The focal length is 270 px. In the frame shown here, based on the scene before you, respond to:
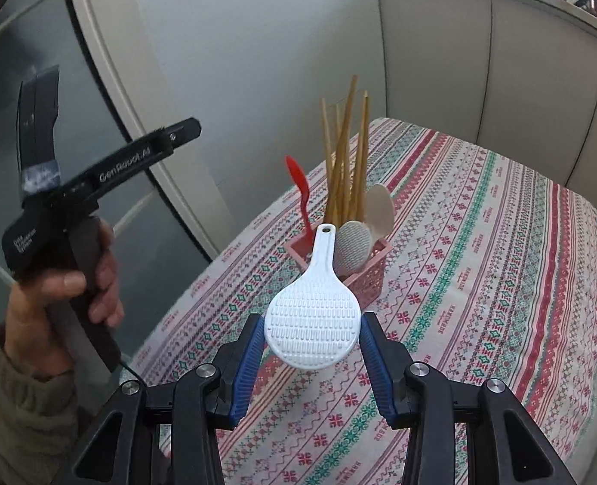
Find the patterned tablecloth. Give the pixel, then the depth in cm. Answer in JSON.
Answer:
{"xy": [484, 294], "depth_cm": 28.2}

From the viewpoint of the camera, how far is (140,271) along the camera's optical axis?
1.284 ft

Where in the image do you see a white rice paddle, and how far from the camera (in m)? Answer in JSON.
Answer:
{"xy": [312, 320], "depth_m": 0.119}

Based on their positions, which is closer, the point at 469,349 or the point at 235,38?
the point at 469,349

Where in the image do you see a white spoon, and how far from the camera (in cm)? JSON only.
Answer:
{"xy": [381, 208], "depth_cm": 22.3}

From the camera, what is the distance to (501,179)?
397 millimetres

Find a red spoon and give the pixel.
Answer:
(299, 182)

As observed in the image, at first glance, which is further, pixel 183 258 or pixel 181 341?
pixel 183 258

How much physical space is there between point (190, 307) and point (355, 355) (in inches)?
9.53

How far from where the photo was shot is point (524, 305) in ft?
0.838

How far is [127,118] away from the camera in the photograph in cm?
25.8

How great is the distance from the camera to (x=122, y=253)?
0.344m

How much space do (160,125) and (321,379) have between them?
38.2 cm

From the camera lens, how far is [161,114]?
0.965 ft

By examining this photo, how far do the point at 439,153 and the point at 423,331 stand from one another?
1.243 ft

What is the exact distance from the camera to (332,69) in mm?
664

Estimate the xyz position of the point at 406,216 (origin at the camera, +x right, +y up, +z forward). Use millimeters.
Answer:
(168, 42, 390)

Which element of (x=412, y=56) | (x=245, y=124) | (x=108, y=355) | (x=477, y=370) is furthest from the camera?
(x=412, y=56)

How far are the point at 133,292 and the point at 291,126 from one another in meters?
0.552

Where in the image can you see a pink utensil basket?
(372, 277)

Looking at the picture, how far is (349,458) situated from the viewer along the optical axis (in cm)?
20.5

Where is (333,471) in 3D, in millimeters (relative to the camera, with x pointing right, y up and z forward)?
(33, -241, 199)
